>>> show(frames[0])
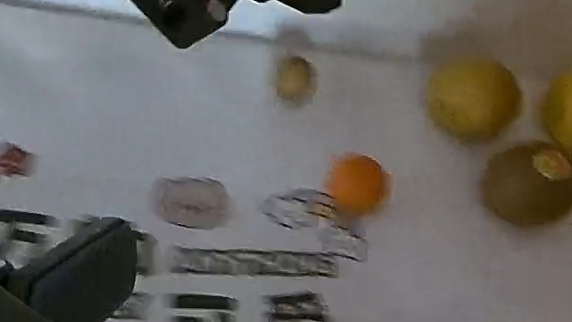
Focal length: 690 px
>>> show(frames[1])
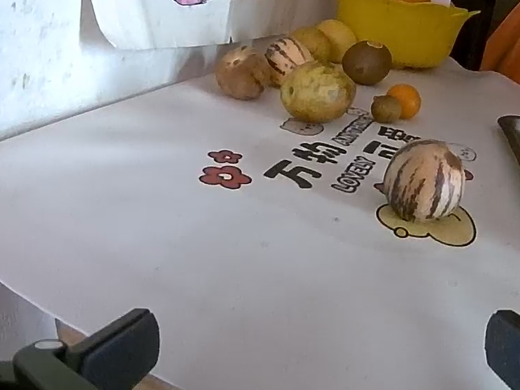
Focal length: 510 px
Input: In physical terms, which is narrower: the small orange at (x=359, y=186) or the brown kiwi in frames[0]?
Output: small orange
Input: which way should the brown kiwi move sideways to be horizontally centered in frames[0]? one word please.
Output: left
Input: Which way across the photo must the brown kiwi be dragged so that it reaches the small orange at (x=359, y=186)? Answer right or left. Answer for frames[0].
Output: left
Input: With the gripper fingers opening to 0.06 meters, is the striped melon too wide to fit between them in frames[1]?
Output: No.
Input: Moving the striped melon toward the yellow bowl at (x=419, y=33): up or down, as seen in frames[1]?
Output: up
